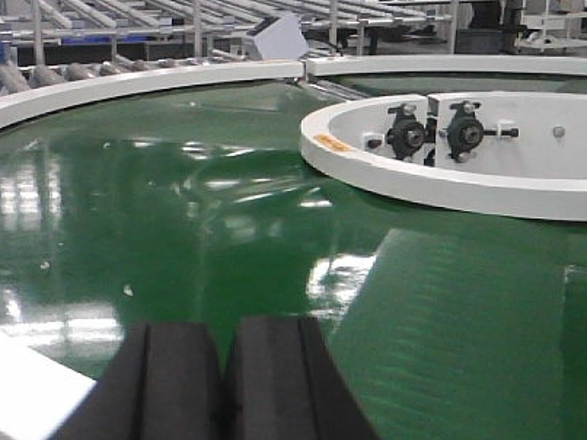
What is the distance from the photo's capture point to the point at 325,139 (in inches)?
36.84

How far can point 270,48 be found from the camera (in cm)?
203.2

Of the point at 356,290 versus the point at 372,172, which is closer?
the point at 356,290

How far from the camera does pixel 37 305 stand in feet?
1.807

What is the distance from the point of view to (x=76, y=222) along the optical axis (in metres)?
0.728

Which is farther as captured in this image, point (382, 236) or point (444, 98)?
point (444, 98)

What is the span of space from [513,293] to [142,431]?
549 millimetres

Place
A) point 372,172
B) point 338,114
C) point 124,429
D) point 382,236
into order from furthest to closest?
point 338,114 → point 372,172 → point 382,236 → point 124,429

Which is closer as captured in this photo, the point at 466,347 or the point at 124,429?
the point at 124,429

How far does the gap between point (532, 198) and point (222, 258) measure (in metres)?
0.323

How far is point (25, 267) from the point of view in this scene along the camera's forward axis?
0.617 metres

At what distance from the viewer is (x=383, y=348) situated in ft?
1.673

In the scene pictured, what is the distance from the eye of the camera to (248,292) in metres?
0.587

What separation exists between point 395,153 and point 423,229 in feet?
1.605

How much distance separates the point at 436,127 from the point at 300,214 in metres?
0.541

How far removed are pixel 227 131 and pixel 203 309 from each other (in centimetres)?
62.1

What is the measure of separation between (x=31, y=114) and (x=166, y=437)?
119.3 centimetres

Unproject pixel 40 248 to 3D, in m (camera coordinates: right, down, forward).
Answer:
(-0.237, 0.027, 0.659)

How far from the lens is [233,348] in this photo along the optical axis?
117mm

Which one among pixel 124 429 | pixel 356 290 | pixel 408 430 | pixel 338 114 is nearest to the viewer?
pixel 124 429

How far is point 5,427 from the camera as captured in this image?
34.5 centimetres

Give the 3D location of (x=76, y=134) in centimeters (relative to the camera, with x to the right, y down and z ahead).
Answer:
(-33.6, -13.3, 109.1)

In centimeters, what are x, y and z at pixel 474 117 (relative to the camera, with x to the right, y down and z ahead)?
(30.1, -17.3, 123.7)
